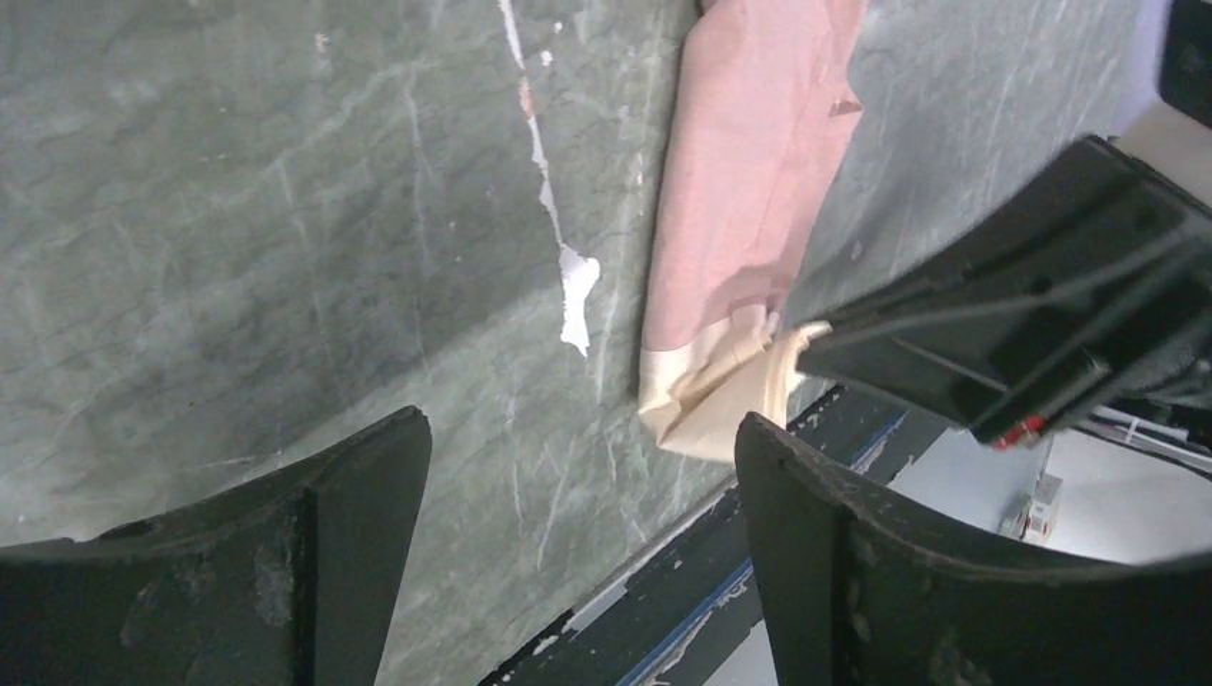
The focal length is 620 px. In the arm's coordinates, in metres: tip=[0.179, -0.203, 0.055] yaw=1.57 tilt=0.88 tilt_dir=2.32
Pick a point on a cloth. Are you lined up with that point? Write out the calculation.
Cloth: at (768, 110)
Spot straight below the gripper: (479, 366)
Offset right in the picture ≈ 0.111 m
Offset up in the picture ≈ 0.074 m
Picture right, in the arm's axes = (cos(yaw), sin(yaw)) = (cos(1.57), sin(1.57)) = (0.001, 1.000)
Picture up, in the arm's axes = (-sin(yaw), cos(yaw)) = (-1.000, 0.001)
Move = offset right × picture right + offset up × picture up = 0.111 × (0.001, 1.000) + 0.074 × (-1.000, 0.001) = (-0.074, 0.111) m
Goal = tip + move = (0.179, -0.203) + (-0.074, 0.111) = (0.105, -0.092) m
Length of the move = √((-0.074)² + 0.111²) = 0.133 m
Lined up (within 0.02 m)? 0.133 ≥ 0.02, so no
